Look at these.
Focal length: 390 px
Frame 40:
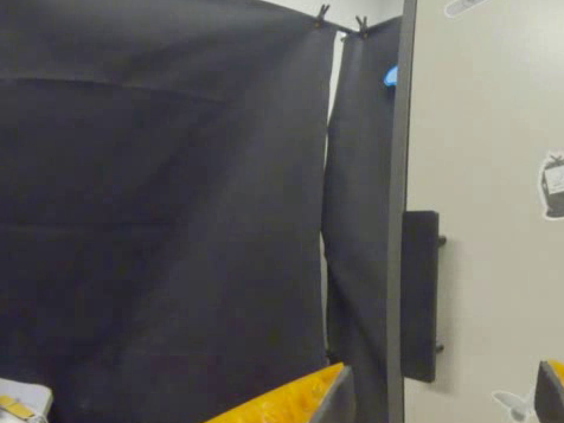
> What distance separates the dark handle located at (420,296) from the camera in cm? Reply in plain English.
That's 25.9 centimetres.
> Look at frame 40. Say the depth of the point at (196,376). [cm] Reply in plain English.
92.3 centimetres from the camera.
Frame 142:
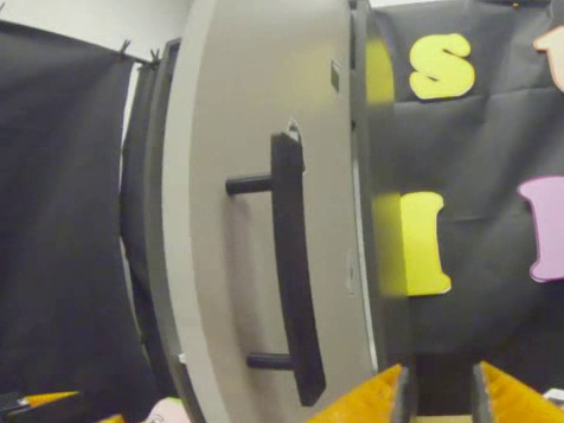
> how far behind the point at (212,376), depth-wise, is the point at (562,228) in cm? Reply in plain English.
Around 54.6 centimetres, I think.
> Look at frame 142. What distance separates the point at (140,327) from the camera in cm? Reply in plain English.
109.0 centimetres.
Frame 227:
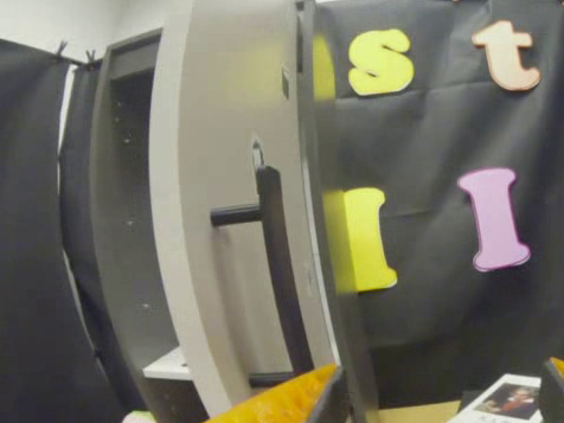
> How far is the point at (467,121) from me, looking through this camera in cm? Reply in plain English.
Maybe 85.6 centimetres.
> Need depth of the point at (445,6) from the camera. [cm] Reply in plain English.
About 91.9 centimetres.
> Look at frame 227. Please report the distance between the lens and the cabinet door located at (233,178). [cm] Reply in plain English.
It's roughly 24.1 centimetres from the lens.
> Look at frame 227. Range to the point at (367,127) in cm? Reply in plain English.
It's roughly 94.9 centimetres from the lens.
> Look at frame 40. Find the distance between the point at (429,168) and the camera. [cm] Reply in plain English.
About 28.7 centimetres.
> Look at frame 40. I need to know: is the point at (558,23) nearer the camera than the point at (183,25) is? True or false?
true
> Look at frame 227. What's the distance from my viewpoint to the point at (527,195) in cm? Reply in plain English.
78.1 centimetres or so.
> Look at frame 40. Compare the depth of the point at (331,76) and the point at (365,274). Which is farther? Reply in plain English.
It would be the point at (331,76).
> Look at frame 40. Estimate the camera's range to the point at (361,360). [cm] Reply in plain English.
Its depth is about 96.3 centimetres.
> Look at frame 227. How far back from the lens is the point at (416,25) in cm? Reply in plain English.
That's 93.4 centimetres.
